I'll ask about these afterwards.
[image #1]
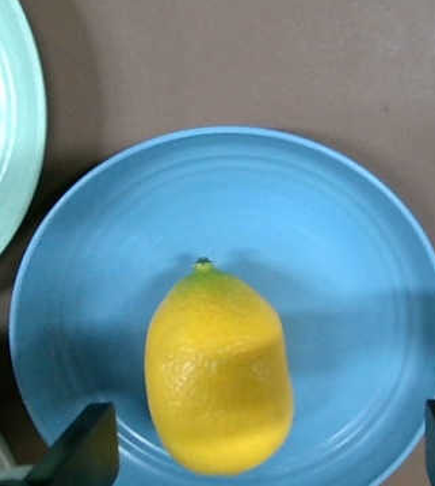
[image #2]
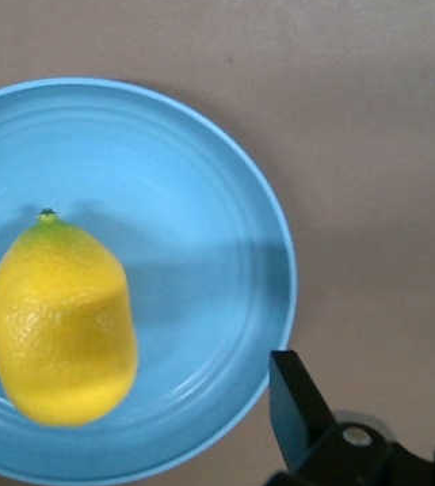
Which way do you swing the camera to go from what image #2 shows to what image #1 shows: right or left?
left
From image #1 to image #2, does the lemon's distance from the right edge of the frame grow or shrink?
grow
